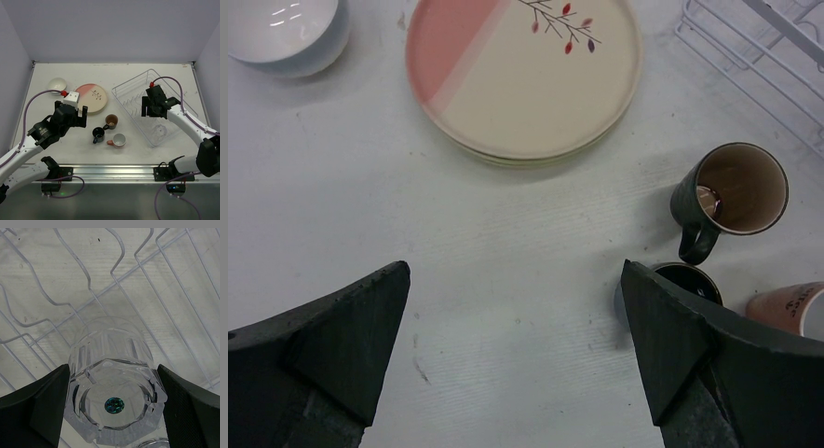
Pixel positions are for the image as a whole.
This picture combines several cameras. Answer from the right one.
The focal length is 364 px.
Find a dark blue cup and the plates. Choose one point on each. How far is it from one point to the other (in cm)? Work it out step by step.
Dark blue cup: at (689, 280), depth ≈ 26.0 cm
Plates: at (527, 74), depth ≈ 31.7 cm
Gap in the image plane ≈ 20.7 cm
Depth gap = 31.7 − 26.0 = 5.7 cm
Distance = √(gap in the image plane² + depth gap²) = √(20.7² + 5.7²) = 21.5 cm
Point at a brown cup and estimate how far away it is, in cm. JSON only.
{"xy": [735, 191], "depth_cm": 30.9}
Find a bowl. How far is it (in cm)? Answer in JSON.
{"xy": [283, 32], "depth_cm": 34.0}
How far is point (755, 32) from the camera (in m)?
0.362
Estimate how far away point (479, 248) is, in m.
0.336
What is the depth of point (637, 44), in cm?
32.2
